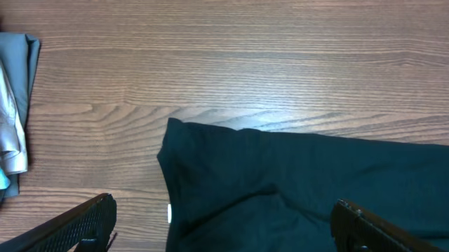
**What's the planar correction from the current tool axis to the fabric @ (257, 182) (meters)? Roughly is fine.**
right: 0.04; down: 0.13

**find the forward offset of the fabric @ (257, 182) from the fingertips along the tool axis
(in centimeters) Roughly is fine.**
18

